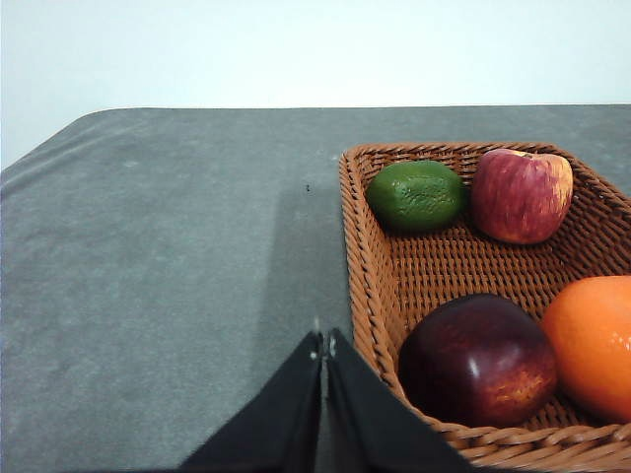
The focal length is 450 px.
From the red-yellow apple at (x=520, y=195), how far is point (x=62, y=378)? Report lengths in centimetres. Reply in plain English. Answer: About 31.7 cm, straight-line.
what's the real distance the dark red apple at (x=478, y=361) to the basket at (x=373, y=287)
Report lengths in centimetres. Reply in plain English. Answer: About 6.2 cm.
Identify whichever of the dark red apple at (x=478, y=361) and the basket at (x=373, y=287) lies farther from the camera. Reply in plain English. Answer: Farther: the basket
